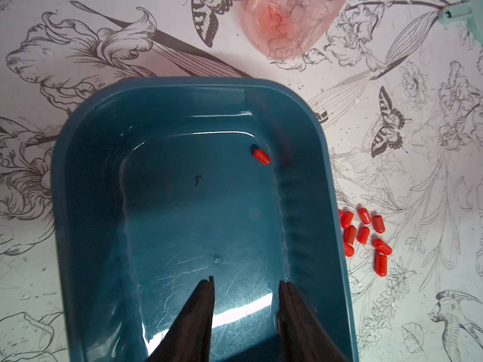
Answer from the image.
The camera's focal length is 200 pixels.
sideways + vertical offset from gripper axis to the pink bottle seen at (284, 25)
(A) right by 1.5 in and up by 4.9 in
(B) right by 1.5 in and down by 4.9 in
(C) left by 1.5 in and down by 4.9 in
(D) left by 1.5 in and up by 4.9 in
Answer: (A) right by 1.5 in and up by 4.9 in
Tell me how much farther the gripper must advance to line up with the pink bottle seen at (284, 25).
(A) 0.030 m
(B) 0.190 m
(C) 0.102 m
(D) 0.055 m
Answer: (B) 0.190 m
